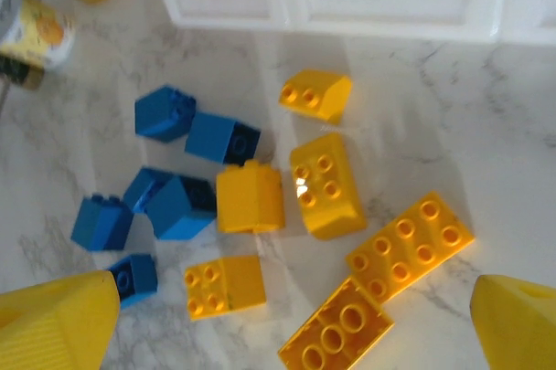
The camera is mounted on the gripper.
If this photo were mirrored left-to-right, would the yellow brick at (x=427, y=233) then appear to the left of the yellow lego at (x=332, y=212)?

yes

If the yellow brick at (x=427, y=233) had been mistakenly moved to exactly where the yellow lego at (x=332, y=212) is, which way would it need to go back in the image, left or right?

right

